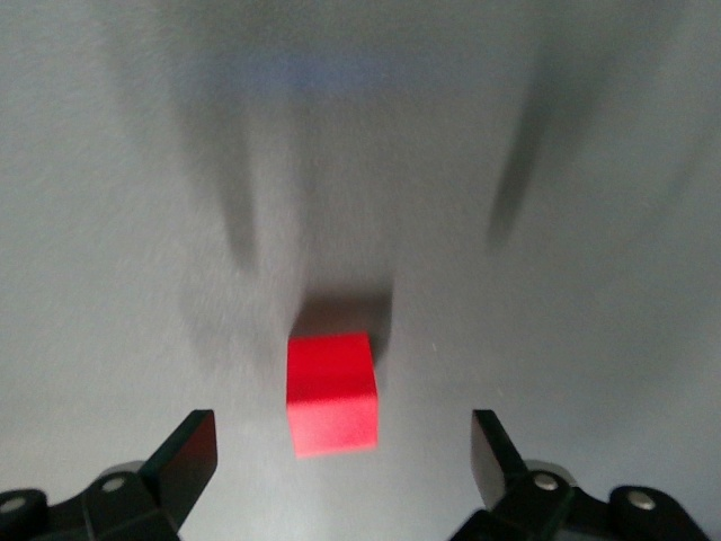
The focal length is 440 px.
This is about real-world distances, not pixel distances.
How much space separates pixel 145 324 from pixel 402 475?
6.99 inches

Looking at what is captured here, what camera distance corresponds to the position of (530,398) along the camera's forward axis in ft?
0.763

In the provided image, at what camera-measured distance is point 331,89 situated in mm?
127

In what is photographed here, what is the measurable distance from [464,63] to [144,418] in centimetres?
20.3

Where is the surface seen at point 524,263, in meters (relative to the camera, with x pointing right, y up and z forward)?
(0.065, 0.004, 0.176)

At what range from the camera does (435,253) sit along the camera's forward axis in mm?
167

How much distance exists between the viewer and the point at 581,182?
0.511 ft

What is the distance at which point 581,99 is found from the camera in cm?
13.8

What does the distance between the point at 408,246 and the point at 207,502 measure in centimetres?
20.6

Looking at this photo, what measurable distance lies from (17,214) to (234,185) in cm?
7.0

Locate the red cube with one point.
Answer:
(331, 391)

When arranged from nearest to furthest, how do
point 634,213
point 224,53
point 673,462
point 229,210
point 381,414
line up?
1. point 224,53
2. point 229,210
3. point 634,213
4. point 381,414
5. point 673,462

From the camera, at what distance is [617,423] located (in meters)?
0.259

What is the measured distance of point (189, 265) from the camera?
0.158 metres

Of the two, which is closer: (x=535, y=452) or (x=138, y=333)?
(x=138, y=333)

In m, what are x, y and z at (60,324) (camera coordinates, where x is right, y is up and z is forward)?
(-0.117, -0.020, 0.166)

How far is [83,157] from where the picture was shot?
0.131m

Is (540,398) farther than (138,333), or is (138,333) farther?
(540,398)
